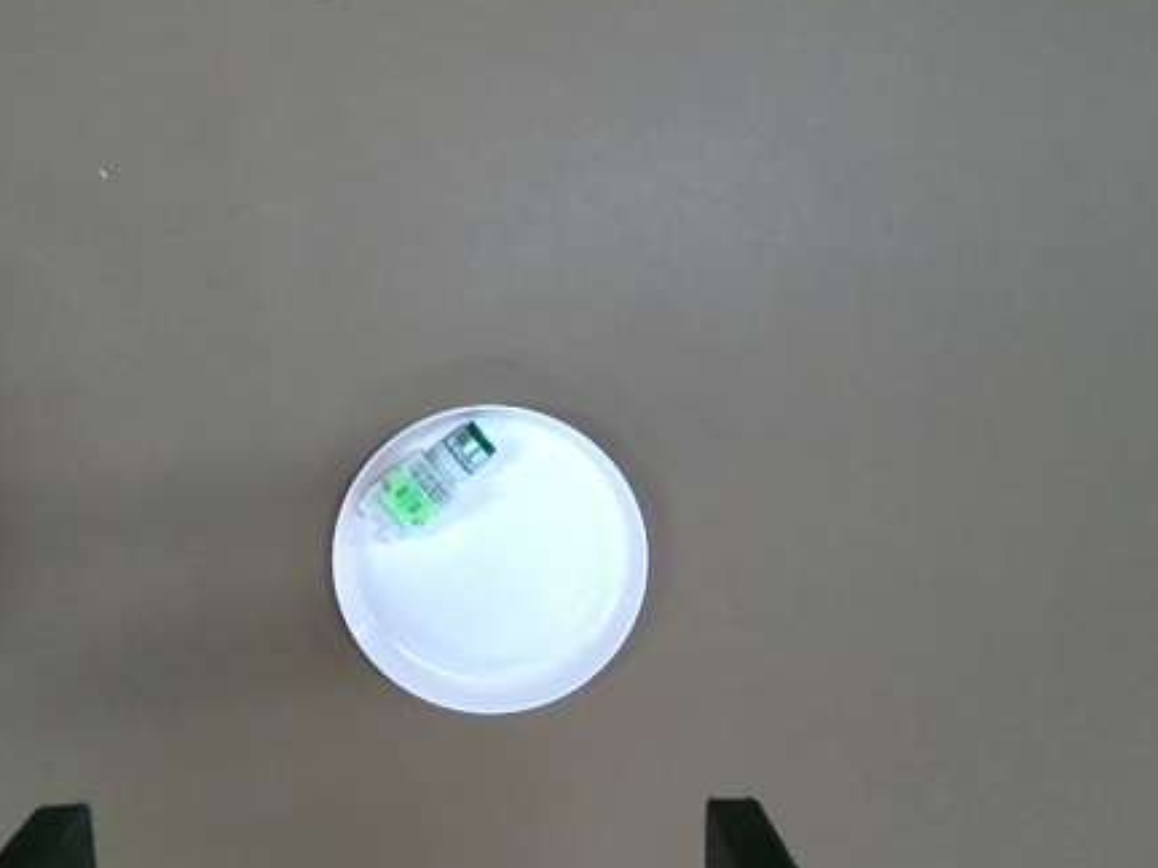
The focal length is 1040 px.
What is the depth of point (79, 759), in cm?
64.7
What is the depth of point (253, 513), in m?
0.62
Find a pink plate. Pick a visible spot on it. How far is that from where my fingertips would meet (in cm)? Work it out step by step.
Where the fingertips would meet: at (401, 821), depth ~ 16.4 cm
Pink plate: at (532, 614), depth ~ 62.5 cm
Forward = object depth - fingertip depth = 62.5 - 16.4 = 46.1 cm
Right of the fingertips ~ 4.8 cm
Down from the fingertips ~ 4.3 cm
Distance = sqrt(forward**2 + right**2 + down**2) = sqrt(46.1**2 + 4.8**2 + 4.3**2) = 46.5 cm
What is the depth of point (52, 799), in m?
0.65
